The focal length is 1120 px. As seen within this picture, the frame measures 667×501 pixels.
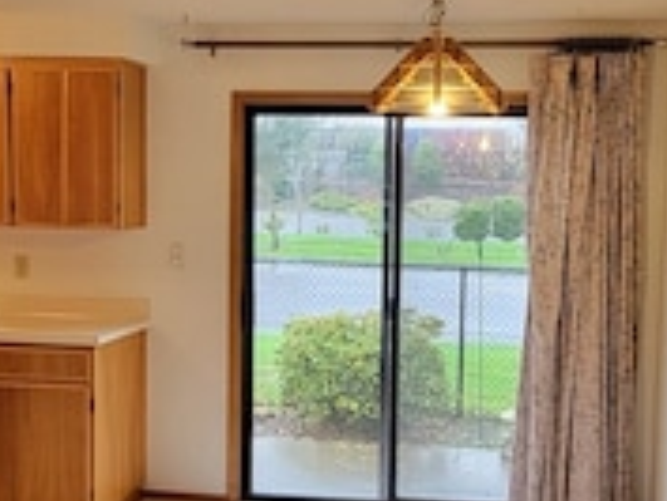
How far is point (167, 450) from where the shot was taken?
5427 mm

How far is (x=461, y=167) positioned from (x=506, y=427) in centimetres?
123

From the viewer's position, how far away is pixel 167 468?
17.8ft

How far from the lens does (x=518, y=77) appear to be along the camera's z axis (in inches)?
196

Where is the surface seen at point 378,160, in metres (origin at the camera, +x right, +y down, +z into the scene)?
(0.22, -0.42, 5.21)

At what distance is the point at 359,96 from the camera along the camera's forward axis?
5.11 meters

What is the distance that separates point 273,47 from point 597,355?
6.60ft

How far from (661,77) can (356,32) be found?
53.4 inches

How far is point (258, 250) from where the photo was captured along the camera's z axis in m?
5.35

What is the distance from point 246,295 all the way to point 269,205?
17.4 inches

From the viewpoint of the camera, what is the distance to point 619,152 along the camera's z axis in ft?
15.6

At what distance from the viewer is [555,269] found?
15.8ft

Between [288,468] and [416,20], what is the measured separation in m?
2.20

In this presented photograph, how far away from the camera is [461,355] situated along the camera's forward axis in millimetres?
5208

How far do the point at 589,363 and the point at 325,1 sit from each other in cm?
188

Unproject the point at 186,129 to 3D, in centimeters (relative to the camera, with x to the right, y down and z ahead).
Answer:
(-67, -56, 531)

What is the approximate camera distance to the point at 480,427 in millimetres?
5240

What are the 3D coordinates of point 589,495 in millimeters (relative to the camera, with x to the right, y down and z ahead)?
(1115, 1060, 4754)
